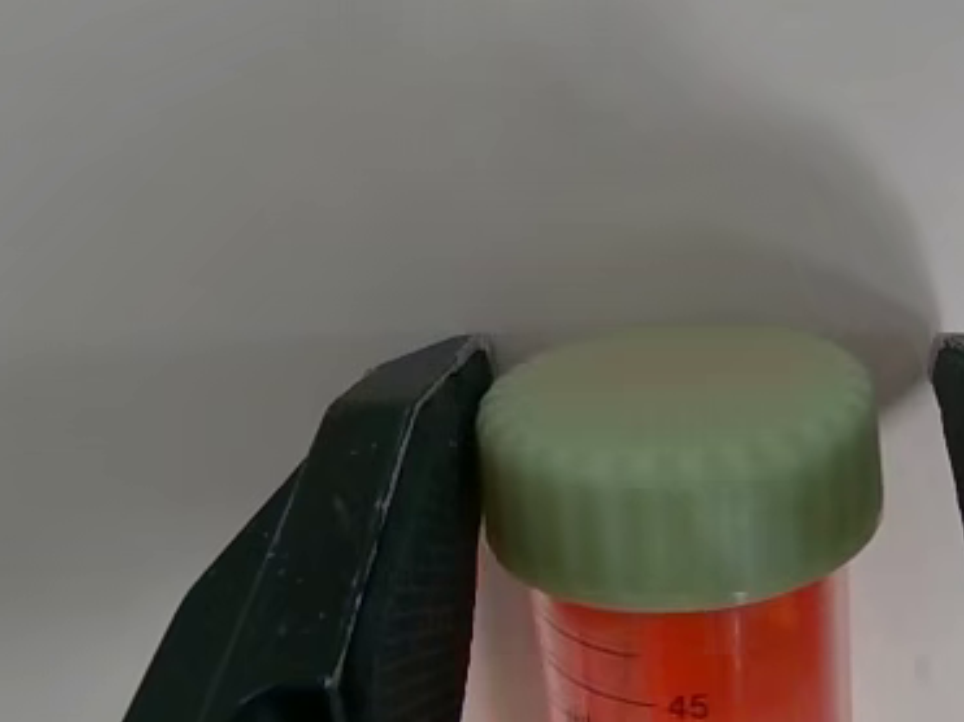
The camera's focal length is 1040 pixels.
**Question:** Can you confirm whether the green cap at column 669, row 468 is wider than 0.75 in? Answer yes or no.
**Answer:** Yes

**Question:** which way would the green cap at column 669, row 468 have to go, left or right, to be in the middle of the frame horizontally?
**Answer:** Left

